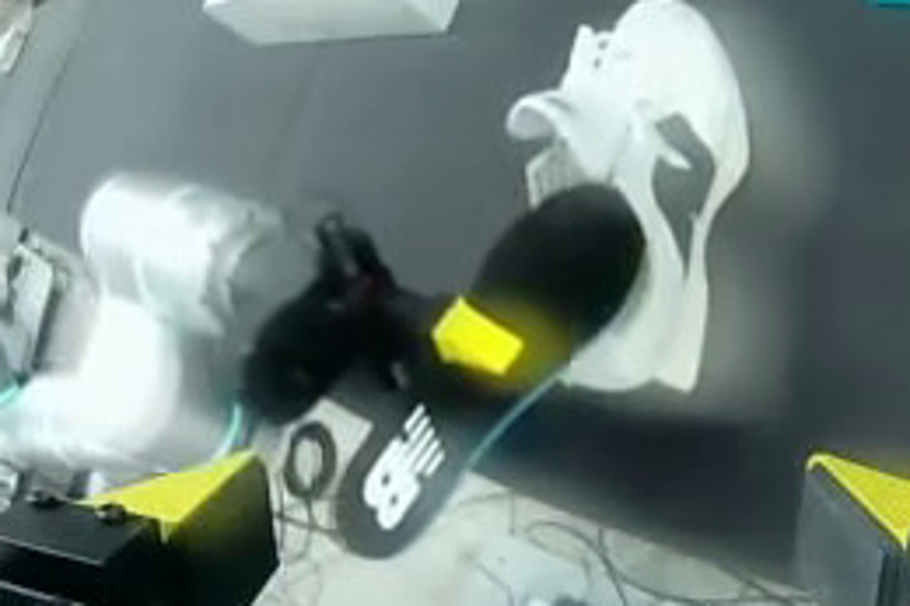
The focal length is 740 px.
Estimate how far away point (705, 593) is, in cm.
100.3
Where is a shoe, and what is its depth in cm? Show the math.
Pixel: (645, 120)
Edge pixels: (607, 34), (687, 389)
Apparent size = √((687 - 607)² + (389 - 34)²) = 364 px
Real size ≈ 25.0 cm
Distance from the camera = focal length · real size / apparent size = 740 · 25.0 / 364 = 50.8 cm
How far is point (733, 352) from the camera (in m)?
0.461
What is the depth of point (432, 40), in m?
0.735
